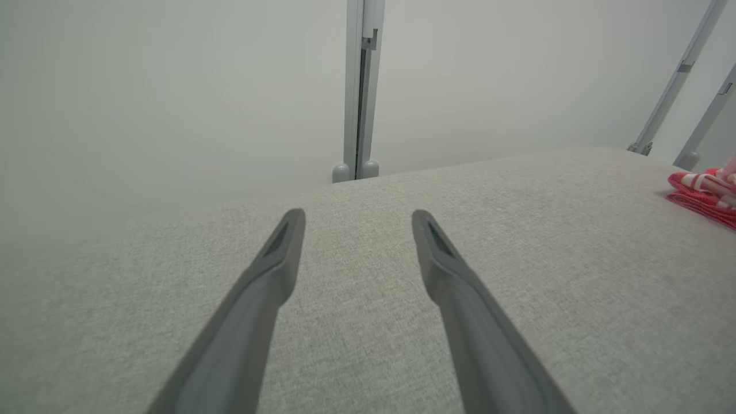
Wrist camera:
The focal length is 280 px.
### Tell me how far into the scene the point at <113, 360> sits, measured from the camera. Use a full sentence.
The camera is separated from the point at <113, 360> by 136 mm.

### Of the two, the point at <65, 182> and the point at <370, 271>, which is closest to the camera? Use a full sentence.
From the camera's viewpoint, the closer of the point at <65, 182> and the point at <370, 271> is the point at <370, 271>.

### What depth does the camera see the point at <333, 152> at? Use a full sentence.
In this image, the depth of the point at <333, 152> is roughly 597 mm.

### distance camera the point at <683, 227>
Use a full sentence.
The distance between the camera and the point at <683, 227> comes out to 256 mm.

